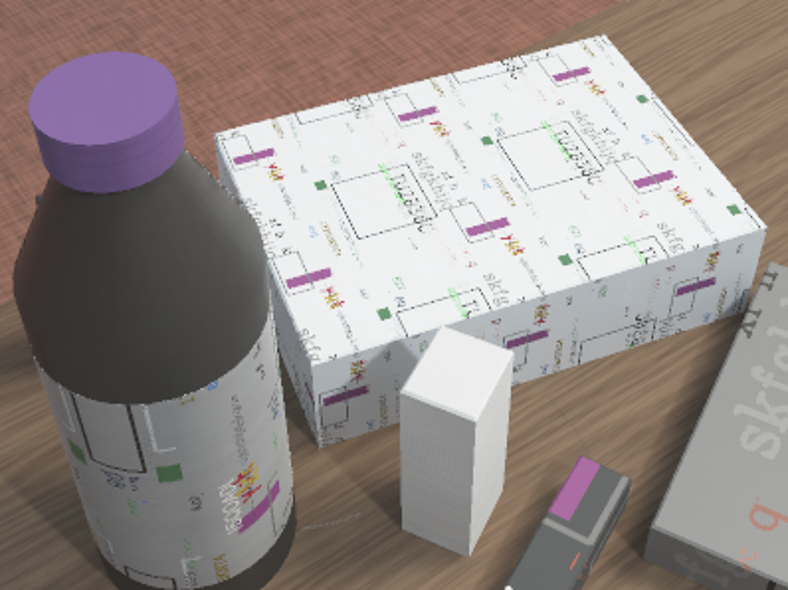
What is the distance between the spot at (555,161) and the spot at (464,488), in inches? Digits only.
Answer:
5.0
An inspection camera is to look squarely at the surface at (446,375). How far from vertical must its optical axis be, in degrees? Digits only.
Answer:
0
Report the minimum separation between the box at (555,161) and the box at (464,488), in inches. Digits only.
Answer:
0.7
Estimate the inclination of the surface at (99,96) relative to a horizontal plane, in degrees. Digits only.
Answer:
0
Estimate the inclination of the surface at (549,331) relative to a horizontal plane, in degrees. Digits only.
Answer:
90
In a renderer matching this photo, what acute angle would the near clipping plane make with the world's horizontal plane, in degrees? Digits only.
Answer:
42
